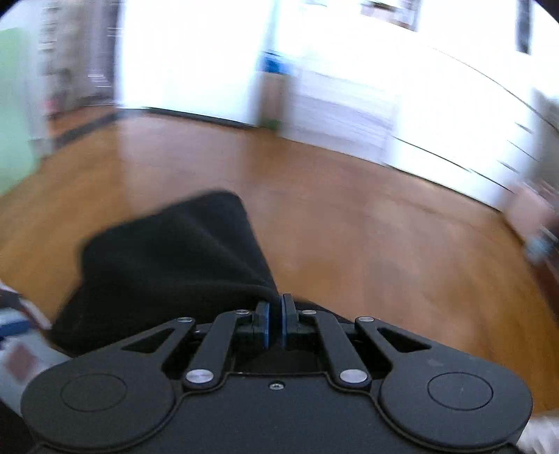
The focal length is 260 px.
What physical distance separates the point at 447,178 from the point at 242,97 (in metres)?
0.99

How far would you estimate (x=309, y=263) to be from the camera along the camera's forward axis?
0.50 meters

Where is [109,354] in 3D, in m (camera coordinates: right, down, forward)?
(-0.047, 0.032, 0.060)

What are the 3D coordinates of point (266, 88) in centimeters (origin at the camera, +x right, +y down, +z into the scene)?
(-3.7, -68.5, 102.2)

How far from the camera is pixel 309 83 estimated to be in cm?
89.0

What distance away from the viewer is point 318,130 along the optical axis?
39.15 inches

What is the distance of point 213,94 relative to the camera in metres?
1.12

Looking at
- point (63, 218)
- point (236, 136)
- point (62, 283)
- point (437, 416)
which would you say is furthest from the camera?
point (236, 136)

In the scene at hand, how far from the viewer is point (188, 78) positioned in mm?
1112

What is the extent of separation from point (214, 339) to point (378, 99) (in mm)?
1053

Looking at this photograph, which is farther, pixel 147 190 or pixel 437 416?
pixel 147 190

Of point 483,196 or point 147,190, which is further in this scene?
point 483,196

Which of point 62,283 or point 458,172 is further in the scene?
point 458,172

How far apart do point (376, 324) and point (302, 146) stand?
105.2 centimetres

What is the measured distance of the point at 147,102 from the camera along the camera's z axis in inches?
50.48

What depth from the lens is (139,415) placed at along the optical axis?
0.04m

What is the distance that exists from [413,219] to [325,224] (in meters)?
0.30

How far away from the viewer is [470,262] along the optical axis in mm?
582

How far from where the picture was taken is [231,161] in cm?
83.2

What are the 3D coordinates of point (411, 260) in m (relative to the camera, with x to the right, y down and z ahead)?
(0.315, 0.038, 0.551)

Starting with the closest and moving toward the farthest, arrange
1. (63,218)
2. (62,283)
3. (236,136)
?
(62,283) < (63,218) < (236,136)

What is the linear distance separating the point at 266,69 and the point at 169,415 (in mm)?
1256

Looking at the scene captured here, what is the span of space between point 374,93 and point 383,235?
610 mm
